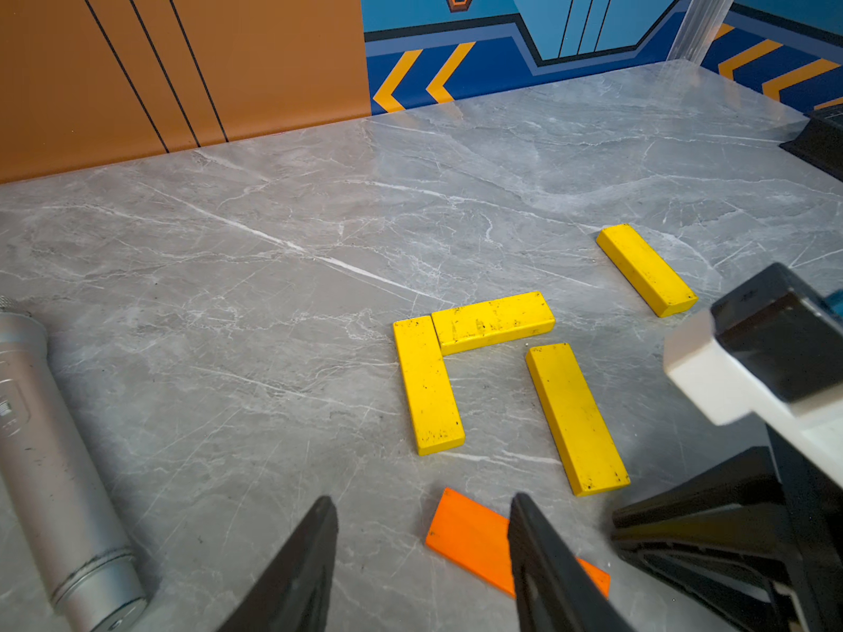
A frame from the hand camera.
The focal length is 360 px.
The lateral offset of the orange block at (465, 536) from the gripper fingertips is 2cm right.
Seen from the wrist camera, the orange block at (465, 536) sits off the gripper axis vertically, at 10cm down.
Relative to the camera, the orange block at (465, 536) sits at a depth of 19cm.
